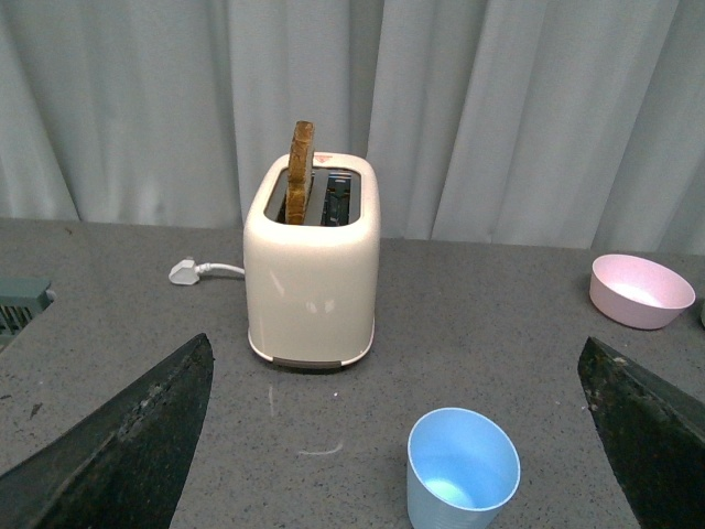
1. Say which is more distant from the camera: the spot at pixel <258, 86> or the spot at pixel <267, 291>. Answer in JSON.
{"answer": "spot at pixel <258, 86>"}
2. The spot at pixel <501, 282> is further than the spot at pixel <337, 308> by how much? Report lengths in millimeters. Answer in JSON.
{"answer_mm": 208}
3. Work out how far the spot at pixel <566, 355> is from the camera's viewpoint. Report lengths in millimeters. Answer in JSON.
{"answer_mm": 507}
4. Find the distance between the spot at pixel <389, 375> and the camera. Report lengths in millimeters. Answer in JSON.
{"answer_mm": 467}
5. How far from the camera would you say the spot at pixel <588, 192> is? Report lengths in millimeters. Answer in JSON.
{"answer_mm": 670}
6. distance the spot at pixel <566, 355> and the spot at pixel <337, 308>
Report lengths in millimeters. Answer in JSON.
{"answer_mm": 285}
